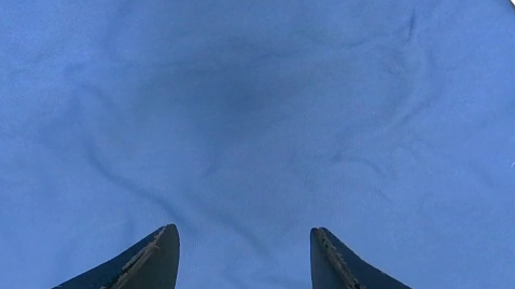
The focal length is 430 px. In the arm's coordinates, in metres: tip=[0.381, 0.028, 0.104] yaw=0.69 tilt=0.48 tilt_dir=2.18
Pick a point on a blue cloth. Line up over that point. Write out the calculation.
Blue cloth: at (251, 85)
Going straight down, the gripper lands at: (246, 155)
Gap right in the picture ≈ 0.003 m
Gap up in the picture ≈ 0.037 m
Picture right, in the arm's axes = (cos(yaw), sin(yaw)) = (cos(0.69), sin(0.69)) = (0.771, 0.637)
Picture up, in the arm's axes = (-sin(yaw), cos(yaw)) = (-0.637, 0.771)
Move = gap right × picture right + gap up × picture up = 0.003 × (0.771, 0.637) + 0.037 × (-0.637, 0.771) = (-0.021, 0.030) m
Goal = tip + move = (0.381, 0.028) + (-0.021, 0.030) = (0.360, 0.058) m
Length of the move = √((-0.021)² + 0.030²) = 0.037 m
Lined up before moving (within 0.02 m)? 0.037 ≥ 0.02, so no
